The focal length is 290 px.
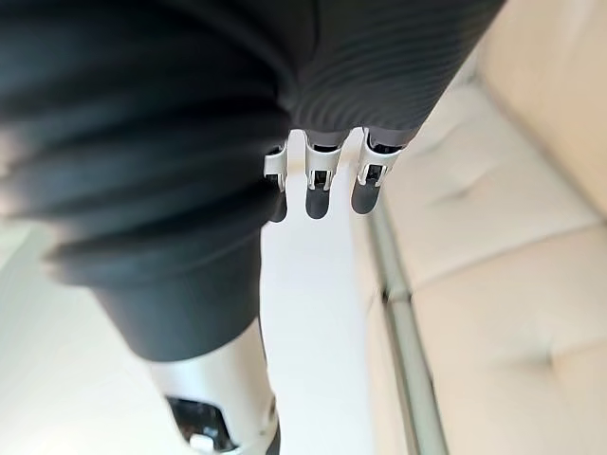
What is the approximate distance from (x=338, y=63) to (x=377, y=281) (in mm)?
730

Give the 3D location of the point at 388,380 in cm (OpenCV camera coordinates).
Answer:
(19.2, 29.9, 60.7)

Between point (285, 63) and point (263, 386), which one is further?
point (263, 386)

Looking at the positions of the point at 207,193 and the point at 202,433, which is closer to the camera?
the point at 207,193

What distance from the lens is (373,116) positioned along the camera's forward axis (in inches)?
3.51

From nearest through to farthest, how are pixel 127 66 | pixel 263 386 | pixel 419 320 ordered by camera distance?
1. pixel 127 66
2. pixel 263 386
3. pixel 419 320

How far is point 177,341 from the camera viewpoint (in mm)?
65

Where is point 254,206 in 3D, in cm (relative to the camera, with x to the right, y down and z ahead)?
(-0.9, -0.7, 6.3)

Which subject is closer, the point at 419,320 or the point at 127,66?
the point at 127,66

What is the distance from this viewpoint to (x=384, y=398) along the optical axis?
0.589 m

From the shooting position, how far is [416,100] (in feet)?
0.275

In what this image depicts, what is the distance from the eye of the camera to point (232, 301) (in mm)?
68

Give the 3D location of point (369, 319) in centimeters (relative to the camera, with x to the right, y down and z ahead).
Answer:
(17.6, 19.8, 70.1)

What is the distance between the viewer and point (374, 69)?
0.071m

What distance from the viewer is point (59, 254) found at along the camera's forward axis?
5.5cm

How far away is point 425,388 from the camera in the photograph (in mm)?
558

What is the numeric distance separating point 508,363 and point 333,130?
56.9 cm

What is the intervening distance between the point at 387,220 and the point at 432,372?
1.359 ft

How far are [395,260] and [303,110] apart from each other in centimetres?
73.0

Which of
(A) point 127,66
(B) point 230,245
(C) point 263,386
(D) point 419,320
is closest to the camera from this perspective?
(A) point 127,66

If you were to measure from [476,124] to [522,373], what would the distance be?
0.646 m

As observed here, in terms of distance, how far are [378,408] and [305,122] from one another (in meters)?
0.645

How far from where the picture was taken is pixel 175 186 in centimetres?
5.2
